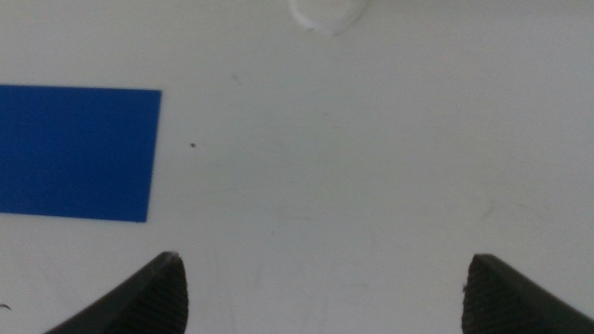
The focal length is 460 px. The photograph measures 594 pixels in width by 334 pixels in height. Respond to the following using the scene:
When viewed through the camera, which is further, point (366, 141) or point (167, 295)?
point (366, 141)

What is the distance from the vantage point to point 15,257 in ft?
1.174

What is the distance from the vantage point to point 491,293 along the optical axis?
0.104 m

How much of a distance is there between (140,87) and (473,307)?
32.3 cm

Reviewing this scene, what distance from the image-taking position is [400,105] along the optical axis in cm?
34.6

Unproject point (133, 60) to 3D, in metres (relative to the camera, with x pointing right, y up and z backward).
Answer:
(-0.132, 0.086, -0.376)

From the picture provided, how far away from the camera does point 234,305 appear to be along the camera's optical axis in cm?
33.7

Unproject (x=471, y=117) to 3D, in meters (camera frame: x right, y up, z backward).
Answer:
(0.128, 0.036, -0.339)

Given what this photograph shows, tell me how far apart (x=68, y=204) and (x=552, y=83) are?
0.374m

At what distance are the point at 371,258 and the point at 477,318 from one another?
22.3 centimetres

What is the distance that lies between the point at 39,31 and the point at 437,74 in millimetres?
323

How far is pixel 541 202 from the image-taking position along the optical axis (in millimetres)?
326

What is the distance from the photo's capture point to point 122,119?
1.208 feet

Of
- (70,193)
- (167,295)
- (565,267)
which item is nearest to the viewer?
(167,295)

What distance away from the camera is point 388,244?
13.06 inches

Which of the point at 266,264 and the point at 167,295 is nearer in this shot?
the point at 167,295

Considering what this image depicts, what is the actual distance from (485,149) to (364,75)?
0.104 metres

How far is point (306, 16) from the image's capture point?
366mm

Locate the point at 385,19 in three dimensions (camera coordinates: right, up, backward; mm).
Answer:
(69, 114, -359)

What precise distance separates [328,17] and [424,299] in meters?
0.223

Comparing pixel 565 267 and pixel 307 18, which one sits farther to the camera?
pixel 307 18

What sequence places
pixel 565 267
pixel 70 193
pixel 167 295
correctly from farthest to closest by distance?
pixel 70 193 > pixel 565 267 > pixel 167 295

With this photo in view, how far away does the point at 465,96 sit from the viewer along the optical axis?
342mm
